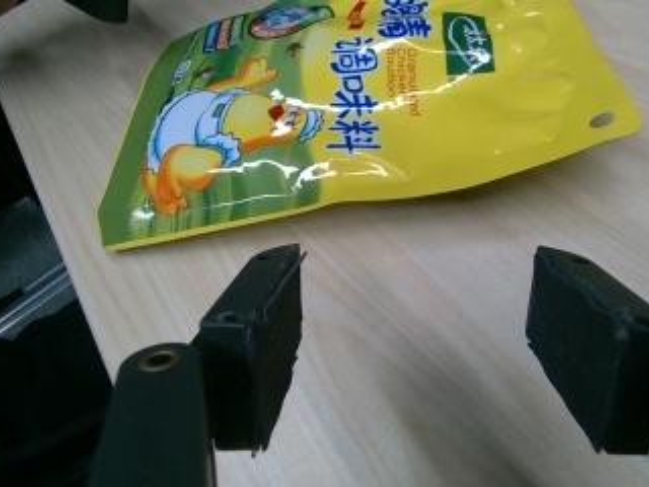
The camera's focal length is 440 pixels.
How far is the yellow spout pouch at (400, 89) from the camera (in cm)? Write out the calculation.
Physical size ≈ 20.3 cm
Edge pixels: (123, 139), (601, 54)
Size in pixels = √((601 - 123)² + (139 - 54)²) = 485 px
Distance = focal length × physical size / size in pixels = 440 × 20.3 / 485 = 18.4 cm
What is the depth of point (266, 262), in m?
0.09
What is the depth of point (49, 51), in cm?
29.7
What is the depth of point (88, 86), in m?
0.26
